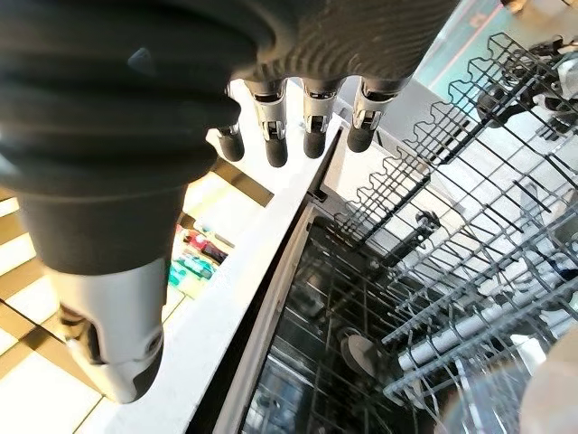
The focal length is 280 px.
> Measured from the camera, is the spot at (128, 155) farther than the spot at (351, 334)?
No
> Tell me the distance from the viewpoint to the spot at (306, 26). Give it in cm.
6.9
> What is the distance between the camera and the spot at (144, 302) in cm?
6.9
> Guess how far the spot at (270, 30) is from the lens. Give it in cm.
6.2
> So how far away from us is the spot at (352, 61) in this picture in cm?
8.4
